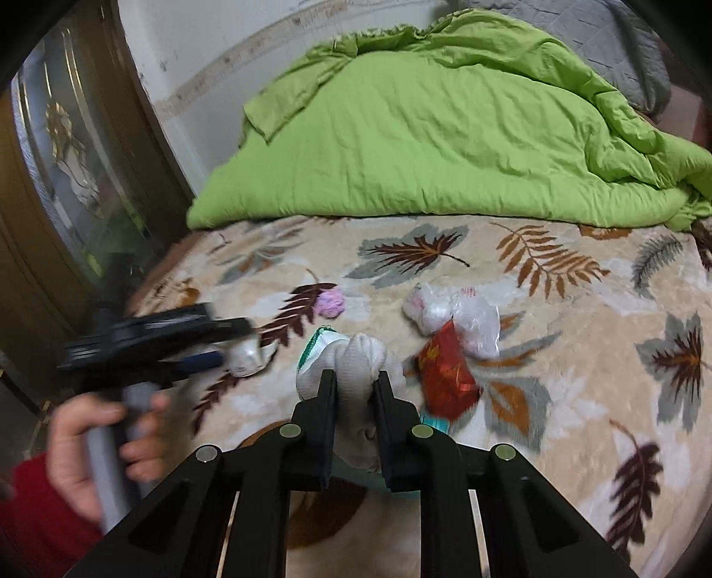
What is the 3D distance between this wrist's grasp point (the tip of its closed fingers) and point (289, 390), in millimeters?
131

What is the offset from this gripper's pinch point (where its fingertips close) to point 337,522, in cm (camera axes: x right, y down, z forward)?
(-1.1, 10.7, 1.2)

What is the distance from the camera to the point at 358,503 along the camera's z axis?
0.15m

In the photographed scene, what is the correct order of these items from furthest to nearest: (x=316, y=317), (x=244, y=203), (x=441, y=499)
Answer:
(x=244, y=203), (x=316, y=317), (x=441, y=499)

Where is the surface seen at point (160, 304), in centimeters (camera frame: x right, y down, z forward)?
(-36.4, -0.6, 42.9)

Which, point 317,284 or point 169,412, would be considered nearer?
point 169,412

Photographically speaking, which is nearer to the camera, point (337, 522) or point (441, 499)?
point (441, 499)

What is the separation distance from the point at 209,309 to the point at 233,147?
3.248 ft

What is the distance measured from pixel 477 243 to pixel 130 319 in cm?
36.8

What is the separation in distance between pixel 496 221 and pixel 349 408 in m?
0.35

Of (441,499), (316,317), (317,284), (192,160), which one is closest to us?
(441,499)

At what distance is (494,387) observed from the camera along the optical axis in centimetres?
18.8

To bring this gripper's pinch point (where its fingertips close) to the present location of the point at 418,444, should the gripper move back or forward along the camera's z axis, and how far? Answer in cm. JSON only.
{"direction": "back", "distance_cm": 5.7}

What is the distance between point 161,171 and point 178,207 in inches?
7.07

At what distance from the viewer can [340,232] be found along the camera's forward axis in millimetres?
428

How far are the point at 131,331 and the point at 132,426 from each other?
0.07 metres

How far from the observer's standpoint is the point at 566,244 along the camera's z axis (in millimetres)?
264

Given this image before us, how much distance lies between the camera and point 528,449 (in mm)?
142

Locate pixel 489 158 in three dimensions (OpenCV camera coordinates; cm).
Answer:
(22.6, -24.4, 35.7)

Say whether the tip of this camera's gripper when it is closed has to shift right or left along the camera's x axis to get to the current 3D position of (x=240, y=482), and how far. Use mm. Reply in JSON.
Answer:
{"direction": "left", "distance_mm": 34}

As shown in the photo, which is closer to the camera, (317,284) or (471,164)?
(317,284)

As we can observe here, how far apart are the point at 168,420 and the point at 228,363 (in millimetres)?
106

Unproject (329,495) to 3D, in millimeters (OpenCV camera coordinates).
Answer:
(-15, 131, 157)

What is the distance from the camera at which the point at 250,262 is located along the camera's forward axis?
428 millimetres

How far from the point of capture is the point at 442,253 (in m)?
0.32

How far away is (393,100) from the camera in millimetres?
402

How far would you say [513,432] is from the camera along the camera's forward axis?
0.512ft
